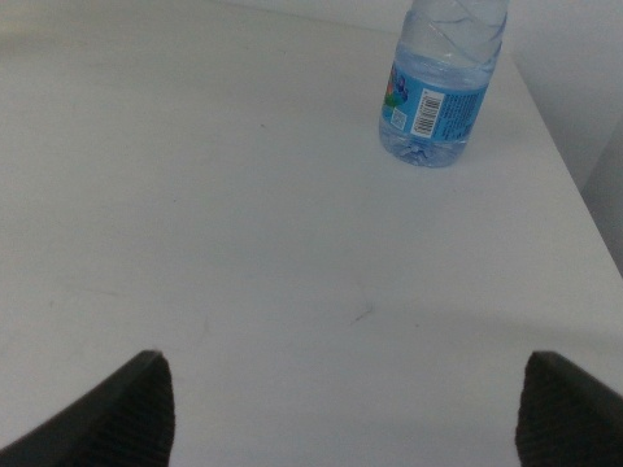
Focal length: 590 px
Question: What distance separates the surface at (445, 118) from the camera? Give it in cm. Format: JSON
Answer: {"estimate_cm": 39.4}

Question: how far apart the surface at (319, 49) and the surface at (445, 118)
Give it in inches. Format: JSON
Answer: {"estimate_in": 8.0}

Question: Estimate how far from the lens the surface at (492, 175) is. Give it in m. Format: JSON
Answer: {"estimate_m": 0.423}

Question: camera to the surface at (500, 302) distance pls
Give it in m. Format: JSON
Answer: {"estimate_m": 0.318}

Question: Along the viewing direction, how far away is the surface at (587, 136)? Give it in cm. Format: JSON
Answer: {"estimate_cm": 67.0}

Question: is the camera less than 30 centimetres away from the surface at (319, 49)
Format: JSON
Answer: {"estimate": false}

